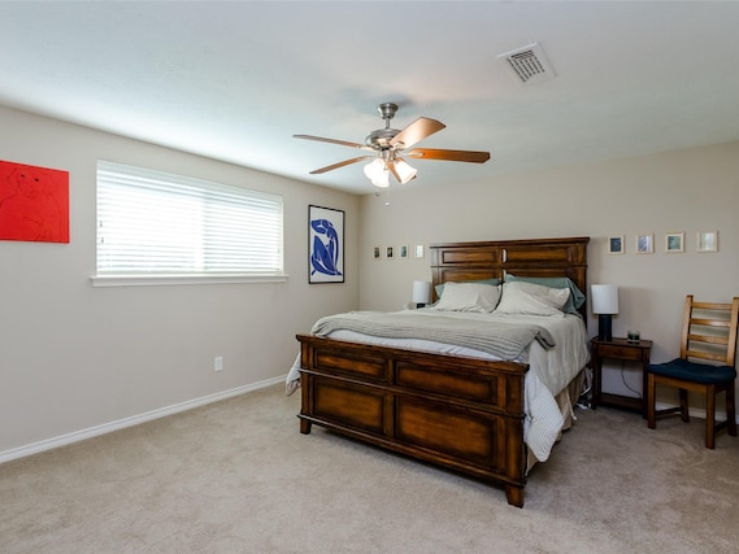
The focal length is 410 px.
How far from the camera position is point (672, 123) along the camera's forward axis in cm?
291

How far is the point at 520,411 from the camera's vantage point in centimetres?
213

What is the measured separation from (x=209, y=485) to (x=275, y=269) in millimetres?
2558

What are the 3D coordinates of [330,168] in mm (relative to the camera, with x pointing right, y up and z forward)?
(-279, 782, 2934)

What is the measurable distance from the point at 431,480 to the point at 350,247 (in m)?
3.53

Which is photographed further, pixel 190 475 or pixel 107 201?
pixel 107 201

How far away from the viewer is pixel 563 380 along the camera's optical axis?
9.25 ft

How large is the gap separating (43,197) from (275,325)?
233cm

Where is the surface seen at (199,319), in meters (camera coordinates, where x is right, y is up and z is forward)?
(-1.57, -0.40, 3.78)

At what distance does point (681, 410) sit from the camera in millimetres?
3290

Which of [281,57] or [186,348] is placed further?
[186,348]

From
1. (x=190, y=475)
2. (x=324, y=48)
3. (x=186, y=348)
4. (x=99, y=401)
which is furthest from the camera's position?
(x=186, y=348)

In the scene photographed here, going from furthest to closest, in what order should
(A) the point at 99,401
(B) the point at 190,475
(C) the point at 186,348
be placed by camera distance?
(C) the point at 186,348 > (A) the point at 99,401 > (B) the point at 190,475

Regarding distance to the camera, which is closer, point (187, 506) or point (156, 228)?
point (187, 506)

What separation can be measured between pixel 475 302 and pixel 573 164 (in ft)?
5.49

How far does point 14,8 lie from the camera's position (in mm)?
1695

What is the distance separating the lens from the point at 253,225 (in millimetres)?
4330

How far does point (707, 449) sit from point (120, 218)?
4.60m

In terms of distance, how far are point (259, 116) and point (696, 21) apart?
2.40 meters

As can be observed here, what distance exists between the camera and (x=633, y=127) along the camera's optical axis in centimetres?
299

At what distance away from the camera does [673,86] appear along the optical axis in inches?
91.8

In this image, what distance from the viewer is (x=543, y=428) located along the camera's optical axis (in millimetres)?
2120

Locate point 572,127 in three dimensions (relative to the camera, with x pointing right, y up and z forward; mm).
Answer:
(1495, 1102, 3006)
